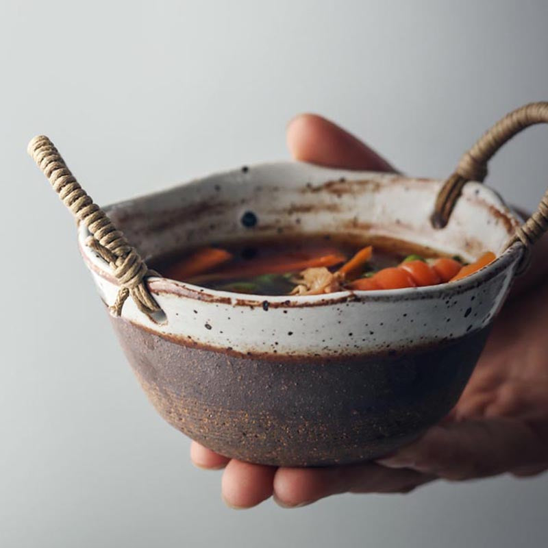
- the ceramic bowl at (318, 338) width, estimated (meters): 0.121
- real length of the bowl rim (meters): 0.128
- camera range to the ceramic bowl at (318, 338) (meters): 0.395
